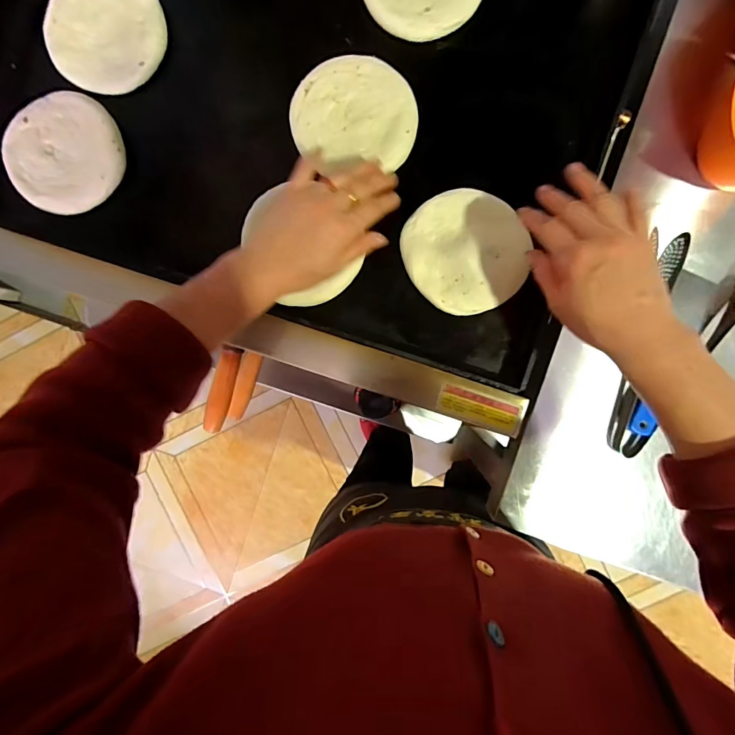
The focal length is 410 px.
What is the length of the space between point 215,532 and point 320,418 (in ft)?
1.692

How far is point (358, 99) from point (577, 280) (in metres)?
0.293

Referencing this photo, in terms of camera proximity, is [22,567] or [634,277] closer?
[22,567]

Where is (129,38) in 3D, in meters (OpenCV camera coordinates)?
(-0.250, -0.347, 0.430)

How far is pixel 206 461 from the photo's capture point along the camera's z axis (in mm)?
1391

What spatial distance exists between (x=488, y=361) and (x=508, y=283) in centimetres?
8.5

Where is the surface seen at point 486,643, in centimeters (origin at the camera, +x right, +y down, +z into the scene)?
(5.7, 13.2, 19.7)

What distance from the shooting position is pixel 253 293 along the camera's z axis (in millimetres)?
343

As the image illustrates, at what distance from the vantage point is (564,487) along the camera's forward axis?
0.743 m

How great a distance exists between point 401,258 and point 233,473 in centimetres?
110.5

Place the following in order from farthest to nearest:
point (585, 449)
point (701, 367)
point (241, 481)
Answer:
point (241, 481), point (585, 449), point (701, 367)

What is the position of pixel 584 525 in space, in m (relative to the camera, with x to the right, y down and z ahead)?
(0.371, 0.269, 0.701)

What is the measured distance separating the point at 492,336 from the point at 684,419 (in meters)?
0.187

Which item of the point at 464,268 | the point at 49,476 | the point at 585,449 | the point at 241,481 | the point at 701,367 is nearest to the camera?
the point at 49,476

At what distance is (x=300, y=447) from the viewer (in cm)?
132.7

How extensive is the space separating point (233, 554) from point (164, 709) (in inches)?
53.61

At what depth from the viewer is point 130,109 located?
0.446m

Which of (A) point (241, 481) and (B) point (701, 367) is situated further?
(A) point (241, 481)

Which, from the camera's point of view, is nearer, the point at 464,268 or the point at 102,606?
the point at 102,606

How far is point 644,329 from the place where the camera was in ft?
0.964

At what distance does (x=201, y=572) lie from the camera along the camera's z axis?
54.32 inches

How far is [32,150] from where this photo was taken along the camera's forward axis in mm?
447

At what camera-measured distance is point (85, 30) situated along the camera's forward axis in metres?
0.437
